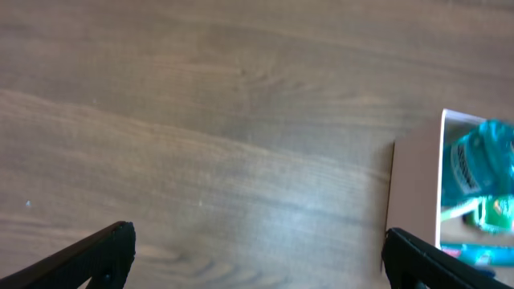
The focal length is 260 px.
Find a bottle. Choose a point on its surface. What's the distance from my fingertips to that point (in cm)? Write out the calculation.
Where the fingertips would meet: at (255, 237), depth ≈ 9.5 cm
Bottle: at (479, 156), depth ≈ 26.1 cm
Forward = object depth − fingertip depth = 26.1 − 9.5 = 16.6 cm
Right of the fingertips ≈ 22.5 cm
Down from the fingertips ≈ -2.3 cm
Straight-line distance = √(forward² + right² + down²) = √(16.6² + 22.5² + (-2.3)²) = 28.1 cm
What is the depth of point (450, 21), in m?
0.475
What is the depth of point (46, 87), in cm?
39.4
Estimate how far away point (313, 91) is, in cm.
41.2
